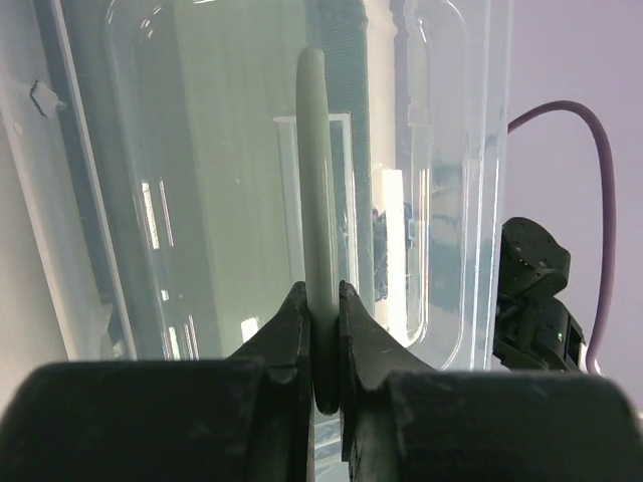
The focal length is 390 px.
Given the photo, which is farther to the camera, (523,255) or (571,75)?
(571,75)

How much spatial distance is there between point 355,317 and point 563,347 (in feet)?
1.111

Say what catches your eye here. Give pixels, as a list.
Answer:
- clear lid (202,201)
- thin green handle (318,181)

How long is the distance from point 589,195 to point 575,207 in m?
0.029

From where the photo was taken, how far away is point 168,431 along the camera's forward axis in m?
0.031

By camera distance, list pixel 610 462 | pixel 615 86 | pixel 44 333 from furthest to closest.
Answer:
pixel 615 86
pixel 44 333
pixel 610 462

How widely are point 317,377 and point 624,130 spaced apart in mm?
729

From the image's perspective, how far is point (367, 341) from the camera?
8.9 centimetres

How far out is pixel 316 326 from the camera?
115 millimetres

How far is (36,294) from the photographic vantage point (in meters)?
0.286

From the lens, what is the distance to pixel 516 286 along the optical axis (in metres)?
0.349

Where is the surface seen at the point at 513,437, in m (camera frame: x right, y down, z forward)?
(0.014, 0.015, 0.030)

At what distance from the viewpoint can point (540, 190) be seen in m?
0.708

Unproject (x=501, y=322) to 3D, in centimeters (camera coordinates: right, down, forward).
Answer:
(16.7, 7.7, 37.2)

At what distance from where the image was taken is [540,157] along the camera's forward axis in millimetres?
702

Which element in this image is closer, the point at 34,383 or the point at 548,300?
the point at 34,383

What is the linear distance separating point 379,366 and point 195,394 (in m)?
0.048

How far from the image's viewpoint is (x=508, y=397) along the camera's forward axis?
0.032 m
